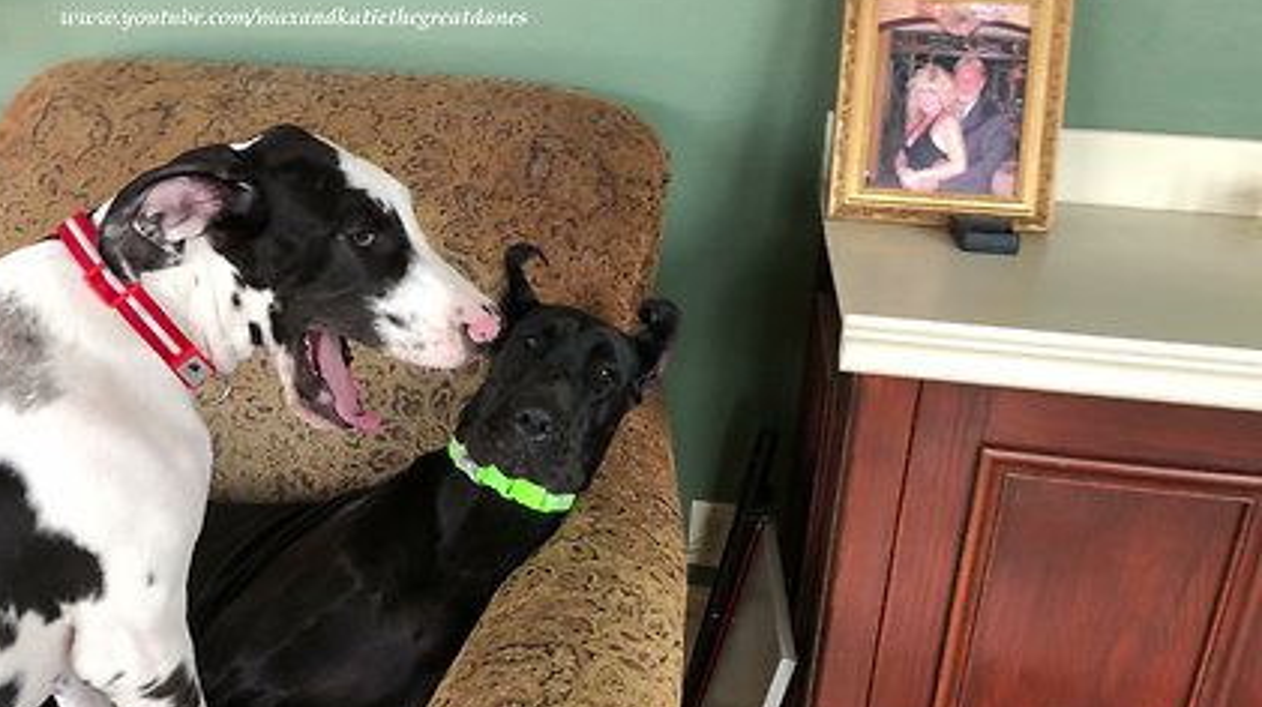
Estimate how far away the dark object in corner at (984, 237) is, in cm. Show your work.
Opposite edges: (949, 232), (1019, 237)
Physical size ~ 9.3 cm
Size in the image = sqrt((1019 - 949)**2 + (237 - 232)**2) = 70 px
Focal length ~ 1140 px
Depth = focal length * physical size / size in the image = 1140 * 9.3 / 70 = 151.5 cm
